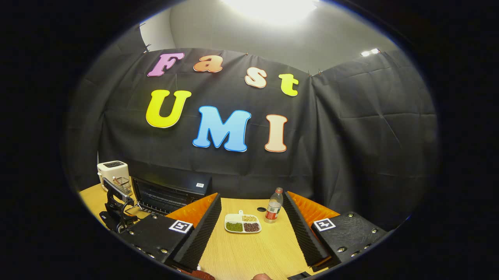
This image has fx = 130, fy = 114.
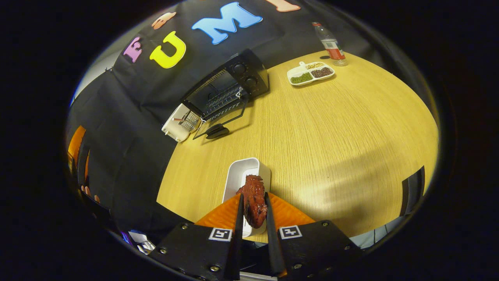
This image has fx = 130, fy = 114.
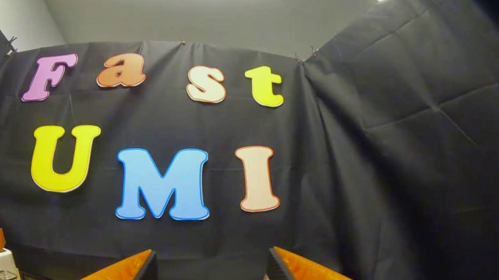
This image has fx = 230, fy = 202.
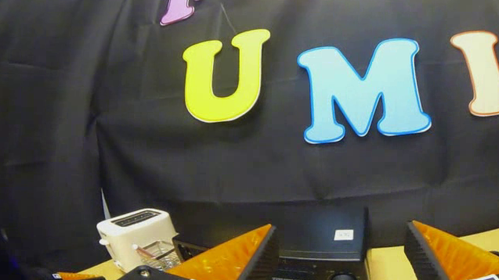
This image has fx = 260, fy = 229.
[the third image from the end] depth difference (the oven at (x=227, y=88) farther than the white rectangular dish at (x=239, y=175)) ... 271mm.
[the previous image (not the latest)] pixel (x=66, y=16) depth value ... 1328mm.
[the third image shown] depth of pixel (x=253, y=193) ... 801mm.
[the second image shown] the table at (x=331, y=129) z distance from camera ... 193mm.
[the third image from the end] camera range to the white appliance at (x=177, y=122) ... 586mm.
